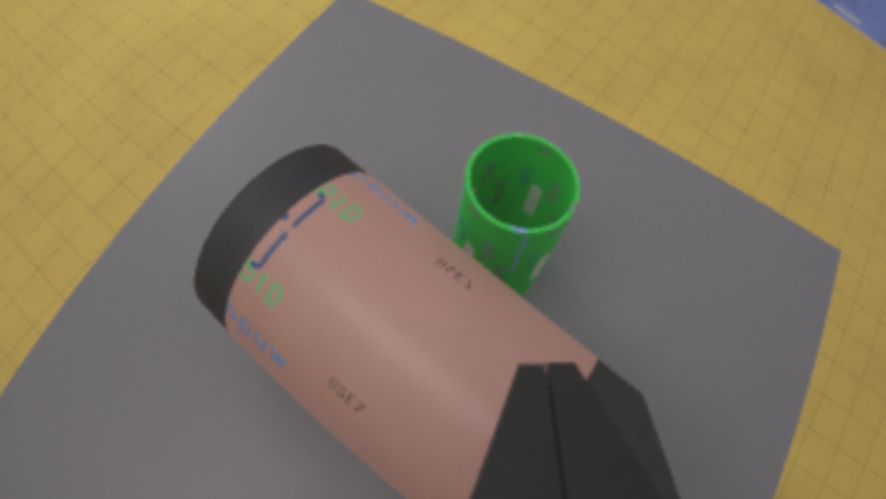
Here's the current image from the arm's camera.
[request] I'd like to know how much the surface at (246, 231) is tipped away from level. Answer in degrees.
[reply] Around 23°
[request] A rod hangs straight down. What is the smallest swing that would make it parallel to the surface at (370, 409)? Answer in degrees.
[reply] Around 45°
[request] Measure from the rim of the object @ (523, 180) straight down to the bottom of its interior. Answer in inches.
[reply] Around 2.1 inches
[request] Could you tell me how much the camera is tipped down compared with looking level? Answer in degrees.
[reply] Around 64°
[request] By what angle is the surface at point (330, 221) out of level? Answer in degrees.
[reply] Around 8°
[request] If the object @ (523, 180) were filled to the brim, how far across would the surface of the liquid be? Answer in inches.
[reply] Around 1.3 inches
